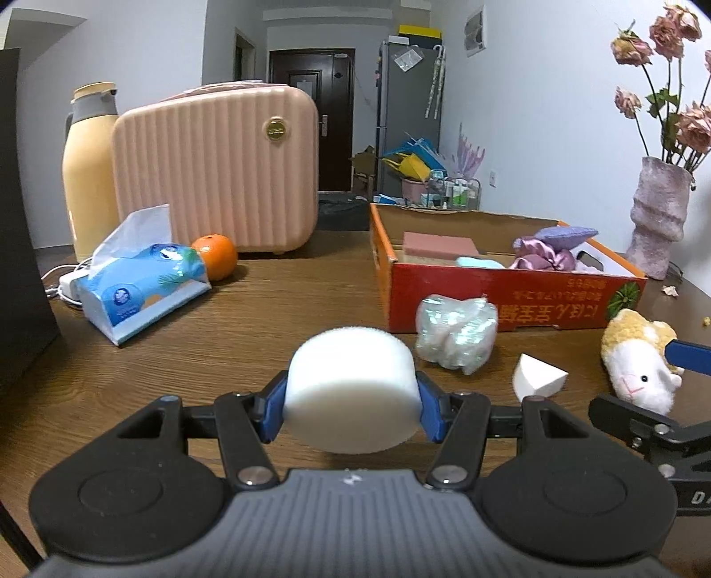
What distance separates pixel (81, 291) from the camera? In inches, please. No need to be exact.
11 inches
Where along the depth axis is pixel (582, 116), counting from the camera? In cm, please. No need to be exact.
88 centimeters
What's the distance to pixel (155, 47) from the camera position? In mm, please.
1763 millimeters
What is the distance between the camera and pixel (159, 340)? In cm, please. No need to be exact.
28 centimeters
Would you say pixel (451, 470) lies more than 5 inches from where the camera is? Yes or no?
No
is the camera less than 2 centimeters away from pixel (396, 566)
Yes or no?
No
